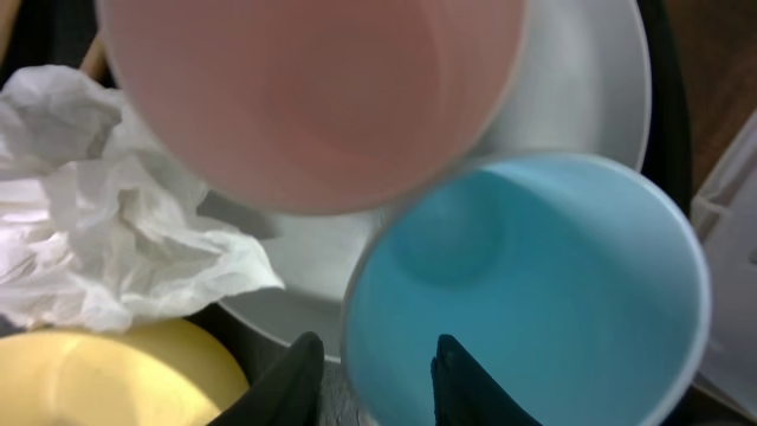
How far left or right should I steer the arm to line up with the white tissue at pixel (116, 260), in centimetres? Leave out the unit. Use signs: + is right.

-7.8

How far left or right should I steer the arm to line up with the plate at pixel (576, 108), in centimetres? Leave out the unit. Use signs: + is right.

+7.9

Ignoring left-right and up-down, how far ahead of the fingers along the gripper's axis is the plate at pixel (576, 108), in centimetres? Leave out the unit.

8.3

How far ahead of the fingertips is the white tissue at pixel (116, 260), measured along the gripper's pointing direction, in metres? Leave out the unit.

0.026

